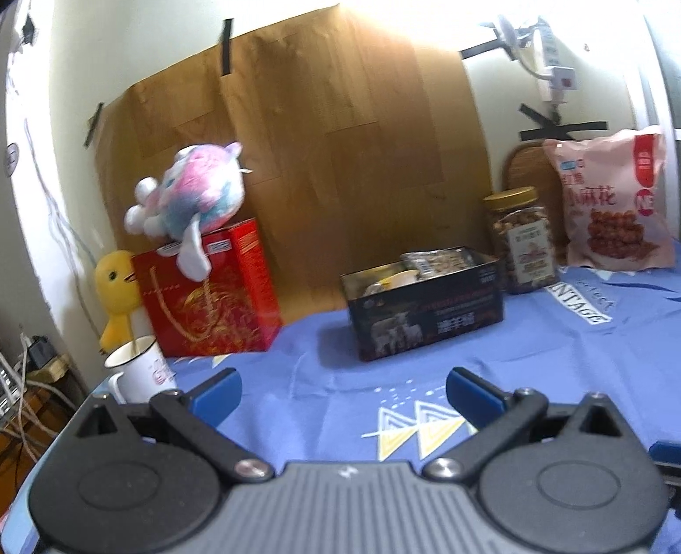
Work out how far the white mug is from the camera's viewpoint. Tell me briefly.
The white mug is at a depth of 36.6 centimetres.
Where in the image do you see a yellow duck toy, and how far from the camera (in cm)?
(114, 292), 49.0 centimetres
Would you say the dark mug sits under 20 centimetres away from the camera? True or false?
I can't find the dark mug in this picture.
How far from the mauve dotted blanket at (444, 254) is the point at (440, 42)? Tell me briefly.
I can't spot any mauve dotted blanket.
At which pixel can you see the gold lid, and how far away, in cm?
(511, 199), 41.7 centimetres
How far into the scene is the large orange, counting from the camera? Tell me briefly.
There isn't a large orange in this view.
